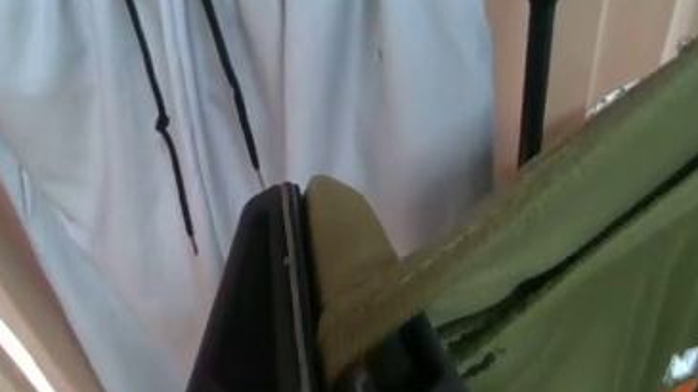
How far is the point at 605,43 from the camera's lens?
896 mm

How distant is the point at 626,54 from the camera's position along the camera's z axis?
94.1 centimetres

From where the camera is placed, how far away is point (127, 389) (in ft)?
2.329

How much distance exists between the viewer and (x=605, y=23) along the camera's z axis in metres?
0.874

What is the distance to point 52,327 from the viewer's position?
618 millimetres
